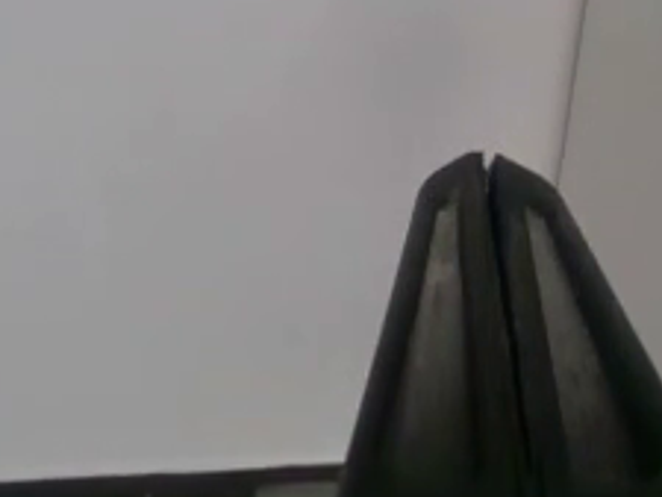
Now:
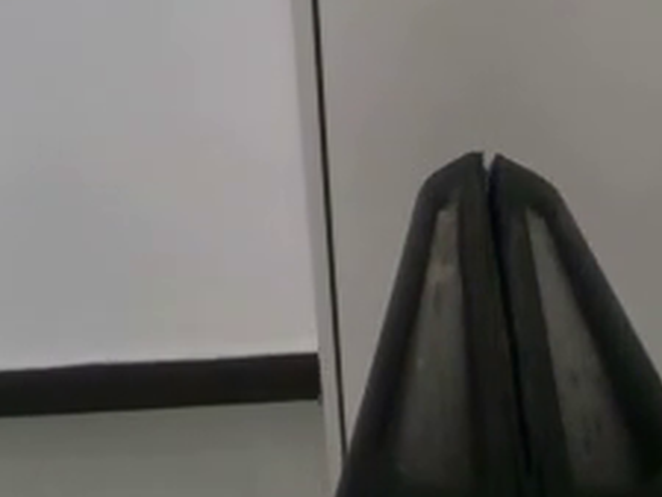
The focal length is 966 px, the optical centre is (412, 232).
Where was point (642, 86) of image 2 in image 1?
out of view
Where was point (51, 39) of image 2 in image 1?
[313, 191]
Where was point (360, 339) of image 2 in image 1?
out of view
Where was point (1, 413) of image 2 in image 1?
out of view
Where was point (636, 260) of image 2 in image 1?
out of view
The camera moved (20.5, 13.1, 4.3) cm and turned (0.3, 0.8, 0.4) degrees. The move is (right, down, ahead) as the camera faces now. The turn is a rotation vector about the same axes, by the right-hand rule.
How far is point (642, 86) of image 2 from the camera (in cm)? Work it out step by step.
Same point in image 1: out of view, so can't triangulate
Depth by eye ≈ 51.7 cm
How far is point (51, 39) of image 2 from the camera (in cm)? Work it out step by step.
Same point in image 1: (313, 191)
Lens distortion: small
With the camera's turn undone = (313, 191) rotated by (-0.3, -0.8, -0.4) degrees = (299, 197)
Parallax in x = 299 − 51 = 248 px
Pixels from centre = 299 − 412 = -113 px
Depth = (focal length × move right − pixels from centre × move ahead) / parallax = (966 × 20.5 − (-113) × 4.3) / 248 = (19803 − (-485.9)) / 248 = 20288.9 / 248 = 81.8 cm
